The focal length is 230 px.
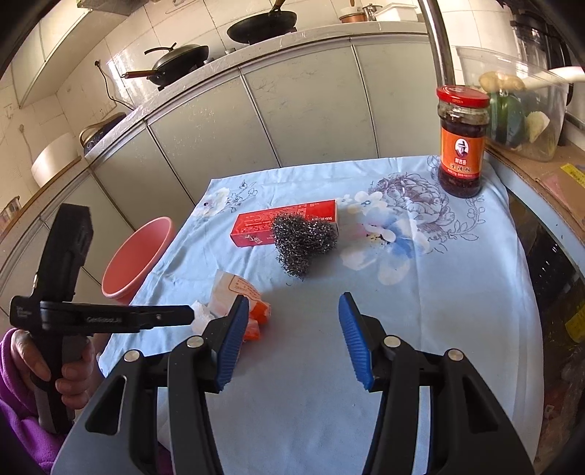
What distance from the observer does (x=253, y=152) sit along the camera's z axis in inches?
30.73

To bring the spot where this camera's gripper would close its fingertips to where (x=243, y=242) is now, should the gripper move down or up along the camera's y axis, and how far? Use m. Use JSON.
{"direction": "up", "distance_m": 0.034}

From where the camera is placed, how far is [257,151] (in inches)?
30.80

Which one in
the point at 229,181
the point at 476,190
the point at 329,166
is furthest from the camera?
the point at 229,181

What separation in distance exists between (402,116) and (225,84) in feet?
2.200

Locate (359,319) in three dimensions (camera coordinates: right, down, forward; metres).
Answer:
(0.030, 0.035, 0.095)

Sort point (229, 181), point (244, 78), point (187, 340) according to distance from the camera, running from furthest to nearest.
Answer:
point (244, 78) > point (229, 181) > point (187, 340)

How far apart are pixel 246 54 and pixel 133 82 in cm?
98.1

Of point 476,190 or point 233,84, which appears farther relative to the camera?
point 233,84

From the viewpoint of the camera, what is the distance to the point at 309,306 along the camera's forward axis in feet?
0.682

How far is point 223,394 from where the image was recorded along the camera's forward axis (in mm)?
163

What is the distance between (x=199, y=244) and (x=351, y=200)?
0.786ft

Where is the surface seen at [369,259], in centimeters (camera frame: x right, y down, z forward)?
(7.9, 2.0, 22.3)

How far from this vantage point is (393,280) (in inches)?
7.74

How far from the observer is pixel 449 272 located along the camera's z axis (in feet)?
0.586

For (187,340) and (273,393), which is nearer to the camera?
(187,340)

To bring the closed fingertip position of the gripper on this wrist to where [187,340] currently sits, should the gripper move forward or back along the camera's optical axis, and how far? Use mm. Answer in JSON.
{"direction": "back", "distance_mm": 54}

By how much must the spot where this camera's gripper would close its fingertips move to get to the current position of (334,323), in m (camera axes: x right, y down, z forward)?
(0.035, 0.036, 0.058)

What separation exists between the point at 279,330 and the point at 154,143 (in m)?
0.841

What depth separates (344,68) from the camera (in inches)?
23.39

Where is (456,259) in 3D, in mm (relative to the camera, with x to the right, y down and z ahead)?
(164, 19, 183)

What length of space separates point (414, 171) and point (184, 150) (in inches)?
30.47

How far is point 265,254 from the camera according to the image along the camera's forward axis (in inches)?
10.88

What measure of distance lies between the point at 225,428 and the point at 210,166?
833mm

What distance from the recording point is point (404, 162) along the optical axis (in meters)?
0.298

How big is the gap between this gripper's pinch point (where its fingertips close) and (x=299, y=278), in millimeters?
106

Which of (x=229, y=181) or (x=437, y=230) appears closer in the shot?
(x=437, y=230)
